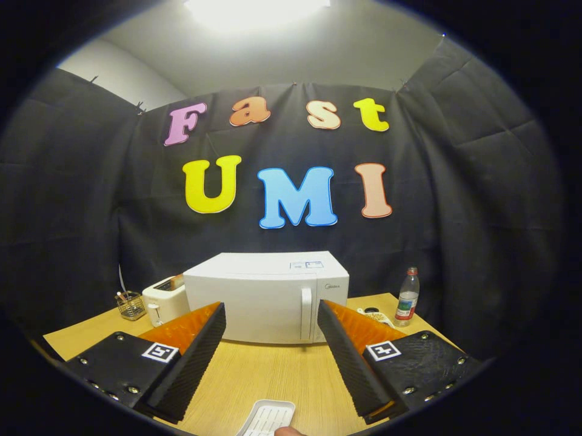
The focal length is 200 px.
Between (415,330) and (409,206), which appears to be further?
(409,206)

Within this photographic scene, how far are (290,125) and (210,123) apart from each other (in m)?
0.45

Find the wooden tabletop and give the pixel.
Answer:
(268, 372)

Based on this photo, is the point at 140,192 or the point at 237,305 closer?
the point at 237,305

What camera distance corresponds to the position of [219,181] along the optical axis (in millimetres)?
898

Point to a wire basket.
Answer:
(130, 304)

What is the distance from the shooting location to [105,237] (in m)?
0.70

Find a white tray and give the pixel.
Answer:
(267, 418)

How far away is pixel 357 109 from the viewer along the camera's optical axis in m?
0.91

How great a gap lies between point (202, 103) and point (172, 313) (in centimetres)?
126.3

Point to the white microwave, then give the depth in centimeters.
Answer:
(268, 297), 40.3 centimeters

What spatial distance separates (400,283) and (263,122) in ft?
3.79

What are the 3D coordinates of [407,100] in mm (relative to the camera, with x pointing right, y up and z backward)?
(708, 804, -814)

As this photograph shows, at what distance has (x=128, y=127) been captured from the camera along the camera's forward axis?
81.8 cm

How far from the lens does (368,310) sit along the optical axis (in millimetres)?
564

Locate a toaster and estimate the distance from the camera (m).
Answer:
(165,300), 0.418 m

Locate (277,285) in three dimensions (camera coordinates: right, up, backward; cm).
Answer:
(-2.6, -16.5, -40.2)

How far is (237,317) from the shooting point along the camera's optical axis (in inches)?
16.08

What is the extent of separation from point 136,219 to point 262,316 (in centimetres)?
92.9

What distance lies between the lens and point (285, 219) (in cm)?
88.1

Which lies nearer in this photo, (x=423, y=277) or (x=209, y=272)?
(x=209, y=272)

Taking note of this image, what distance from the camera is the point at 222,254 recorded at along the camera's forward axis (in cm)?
62.7

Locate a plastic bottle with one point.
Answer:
[407, 297]
